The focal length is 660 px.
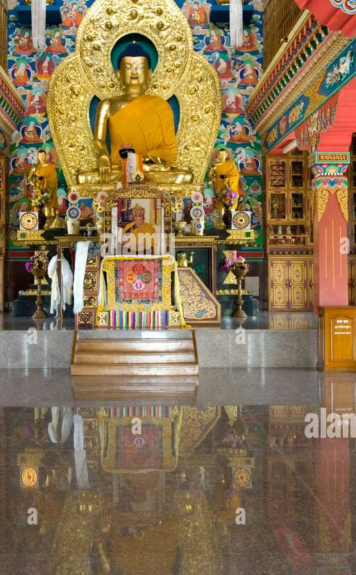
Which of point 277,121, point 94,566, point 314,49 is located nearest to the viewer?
point 94,566

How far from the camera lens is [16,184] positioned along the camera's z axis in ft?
42.9

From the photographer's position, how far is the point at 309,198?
42.4ft

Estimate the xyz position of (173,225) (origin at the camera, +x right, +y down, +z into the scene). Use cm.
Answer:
(-9, -110, 1173)

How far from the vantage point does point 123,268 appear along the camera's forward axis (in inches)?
353

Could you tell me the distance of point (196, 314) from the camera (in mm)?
9188

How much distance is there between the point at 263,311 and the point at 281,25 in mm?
4997

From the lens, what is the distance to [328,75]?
8.81 meters

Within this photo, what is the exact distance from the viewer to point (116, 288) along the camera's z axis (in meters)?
8.97

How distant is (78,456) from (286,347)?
193 inches

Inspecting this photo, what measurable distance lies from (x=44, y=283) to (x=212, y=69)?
550 cm

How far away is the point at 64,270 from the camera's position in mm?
10769

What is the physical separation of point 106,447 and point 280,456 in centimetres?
108

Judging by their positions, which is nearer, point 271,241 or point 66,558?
point 66,558

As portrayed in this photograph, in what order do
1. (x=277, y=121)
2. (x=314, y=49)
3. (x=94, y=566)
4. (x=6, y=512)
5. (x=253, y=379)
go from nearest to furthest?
(x=94, y=566), (x=6, y=512), (x=253, y=379), (x=314, y=49), (x=277, y=121)

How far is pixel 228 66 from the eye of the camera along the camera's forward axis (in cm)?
1317

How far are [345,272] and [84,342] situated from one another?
3.88 m

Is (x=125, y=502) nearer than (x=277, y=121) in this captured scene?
Yes

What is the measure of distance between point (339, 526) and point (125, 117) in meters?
10.9

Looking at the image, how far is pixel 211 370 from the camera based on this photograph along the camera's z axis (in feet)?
26.4

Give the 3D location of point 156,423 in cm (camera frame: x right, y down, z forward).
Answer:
(-16, 101, 492)

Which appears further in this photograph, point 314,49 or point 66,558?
point 314,49

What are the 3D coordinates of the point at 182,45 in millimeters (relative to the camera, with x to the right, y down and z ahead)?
(91, -4763, 12953)
